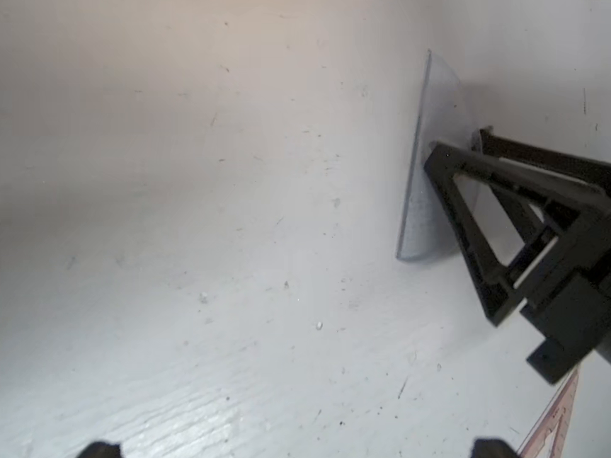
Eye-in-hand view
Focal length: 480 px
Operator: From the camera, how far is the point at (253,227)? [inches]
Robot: 6.9 in
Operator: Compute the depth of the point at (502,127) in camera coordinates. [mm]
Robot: 306 mm
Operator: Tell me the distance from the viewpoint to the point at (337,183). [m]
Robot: 0.204 m
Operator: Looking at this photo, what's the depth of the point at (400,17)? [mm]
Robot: 231 mm
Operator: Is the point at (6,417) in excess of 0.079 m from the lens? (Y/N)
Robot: Y
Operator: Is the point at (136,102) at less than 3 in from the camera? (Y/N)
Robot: N
